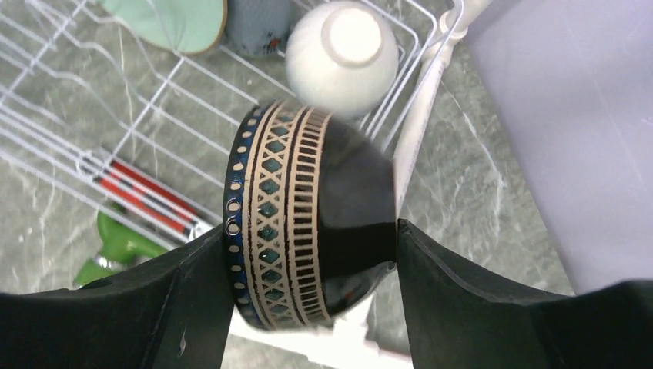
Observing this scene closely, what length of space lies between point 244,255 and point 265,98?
0.285 metres

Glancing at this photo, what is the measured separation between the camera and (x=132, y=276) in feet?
0.271

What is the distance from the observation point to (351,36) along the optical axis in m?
0.294

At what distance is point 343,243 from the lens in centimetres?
11.9

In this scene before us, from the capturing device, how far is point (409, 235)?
120 mm

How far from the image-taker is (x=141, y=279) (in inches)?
3.11

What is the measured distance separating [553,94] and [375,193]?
0.330m

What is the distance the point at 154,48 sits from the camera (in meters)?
0.357

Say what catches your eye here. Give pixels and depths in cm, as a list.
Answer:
- upturned white bowl [343, 58]: 29.5 cm
- brown glazed bowl [308, 207]: 11.4 cm

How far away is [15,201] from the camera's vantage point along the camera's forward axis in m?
0.324

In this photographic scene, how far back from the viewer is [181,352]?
0.085 m

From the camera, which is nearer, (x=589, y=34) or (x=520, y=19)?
(x=589, y=34)

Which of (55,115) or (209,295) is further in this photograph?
(55,115)

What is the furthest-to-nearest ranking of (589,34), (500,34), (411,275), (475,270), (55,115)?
(500,34) → (55,115) → (589,34) → (411,275) → (475,270)

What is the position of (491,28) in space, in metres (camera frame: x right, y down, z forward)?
(0.190, -0.184, 0.396)

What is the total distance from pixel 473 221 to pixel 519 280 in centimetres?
9.1

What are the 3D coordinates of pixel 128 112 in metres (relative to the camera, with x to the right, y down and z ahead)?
(-0.214, -0.074, 0.348)

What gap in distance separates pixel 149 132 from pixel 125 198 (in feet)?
0.239
